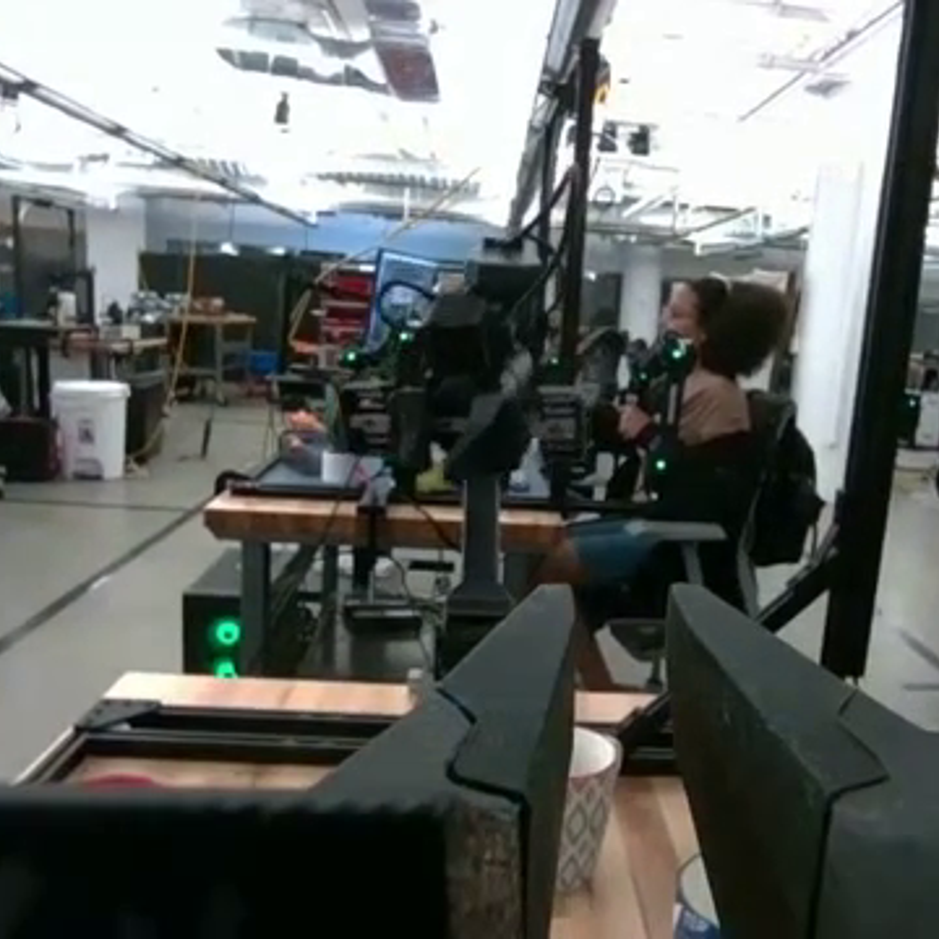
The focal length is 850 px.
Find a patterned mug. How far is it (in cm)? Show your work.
Pixel: (588, 799)
Edge pixels: (580, 888), (599, 735)
Apparent span = sqrt((599 - 580)^2 + (888 - 735)^2) = 154 px
True span: about 11.8 cm
Depth = focal length * true span / apparent span = 850 * 11.8 / 154 = 65.1 cm
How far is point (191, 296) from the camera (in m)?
5.42
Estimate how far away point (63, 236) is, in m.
5.32
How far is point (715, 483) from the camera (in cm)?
220.8
